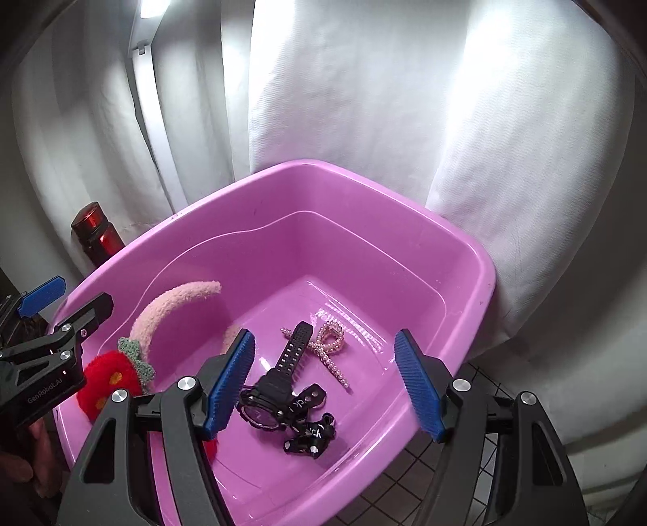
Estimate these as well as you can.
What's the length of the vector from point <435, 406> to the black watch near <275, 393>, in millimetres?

178

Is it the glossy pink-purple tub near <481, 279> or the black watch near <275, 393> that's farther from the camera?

black watch

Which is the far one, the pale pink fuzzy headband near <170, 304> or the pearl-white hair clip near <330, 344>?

pearl-white hair clip

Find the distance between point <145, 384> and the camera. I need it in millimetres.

160

